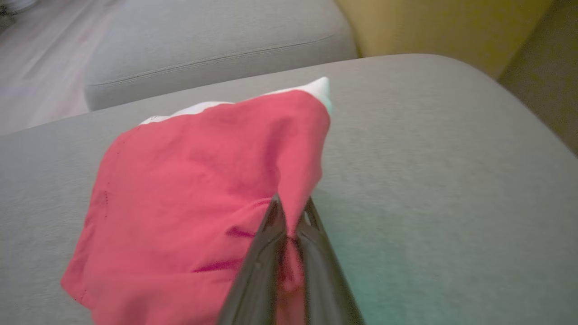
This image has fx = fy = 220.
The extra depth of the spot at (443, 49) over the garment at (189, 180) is 26.0 cm.
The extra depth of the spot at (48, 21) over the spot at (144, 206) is 153.9 cm.
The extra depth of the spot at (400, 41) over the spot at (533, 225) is 23.6 cm.
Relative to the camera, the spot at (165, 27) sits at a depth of 42.4 cm.
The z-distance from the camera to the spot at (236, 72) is 40.6 cm.
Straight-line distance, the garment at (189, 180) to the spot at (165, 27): 46.0 cm.
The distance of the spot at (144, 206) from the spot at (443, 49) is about 50.9 cm.
